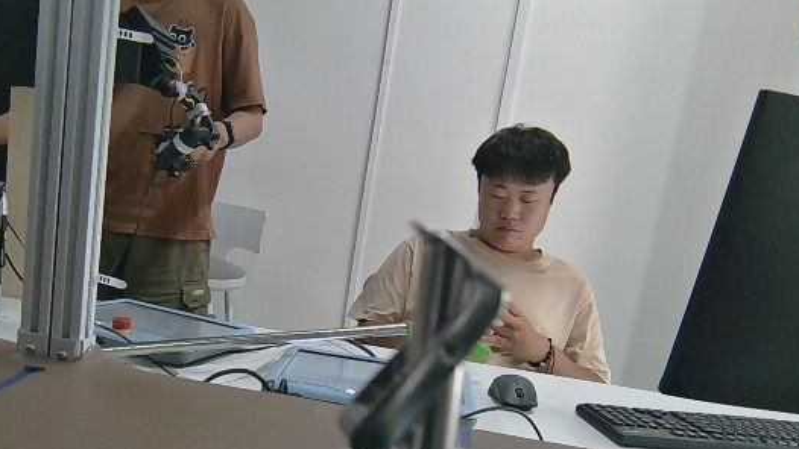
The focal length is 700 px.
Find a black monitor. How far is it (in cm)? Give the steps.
Location: (745, 351)
Endpoints: (737, 403), (781, 92)
Size in the image = sqrt((781 - 737)^2 + (403 - 92)^2) = 314 px
Actual size: about 31.9 cm
Distance = focal length * actual size / size in the image = 700 * 31.9 / 314 = 71.1 cm
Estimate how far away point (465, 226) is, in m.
2.521
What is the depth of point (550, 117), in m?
2.419
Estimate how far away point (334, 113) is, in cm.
250.6
